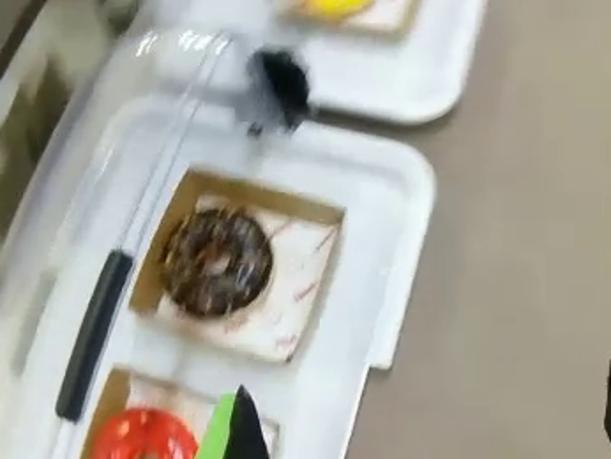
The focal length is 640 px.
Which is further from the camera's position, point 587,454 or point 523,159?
point 523,159

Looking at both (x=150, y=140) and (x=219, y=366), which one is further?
(x=150, y=140)

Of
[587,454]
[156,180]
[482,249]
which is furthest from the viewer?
[156,180]

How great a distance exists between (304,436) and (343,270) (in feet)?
0.44

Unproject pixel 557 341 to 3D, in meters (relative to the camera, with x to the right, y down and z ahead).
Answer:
(0.195, 0.089, 0.468)

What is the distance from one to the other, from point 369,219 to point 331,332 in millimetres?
97

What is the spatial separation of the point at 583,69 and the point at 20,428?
60.2cm

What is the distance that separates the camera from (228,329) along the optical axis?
48.4 centimetres

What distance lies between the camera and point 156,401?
48.8cm

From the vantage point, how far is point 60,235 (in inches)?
21.65

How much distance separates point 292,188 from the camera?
0.53 m

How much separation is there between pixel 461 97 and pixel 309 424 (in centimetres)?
31.1

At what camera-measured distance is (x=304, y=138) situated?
53.1cm

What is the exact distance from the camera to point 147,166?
56.1 centimetres

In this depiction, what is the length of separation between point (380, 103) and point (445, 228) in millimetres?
120

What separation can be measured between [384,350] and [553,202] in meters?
0.19

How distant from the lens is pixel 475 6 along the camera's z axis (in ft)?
1.83

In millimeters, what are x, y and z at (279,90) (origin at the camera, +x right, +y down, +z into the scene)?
(-22, -111, 505)

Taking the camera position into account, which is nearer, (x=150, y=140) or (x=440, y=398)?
(x=440, y=398)

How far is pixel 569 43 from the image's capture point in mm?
560

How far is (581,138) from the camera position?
52.5cm

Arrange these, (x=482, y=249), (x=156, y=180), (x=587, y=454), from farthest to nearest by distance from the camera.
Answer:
(x=156, y=180) → (x=482, y=249) → (x=587, y=454)

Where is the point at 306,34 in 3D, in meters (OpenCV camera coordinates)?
(-0.001, -0.184, 0.587)
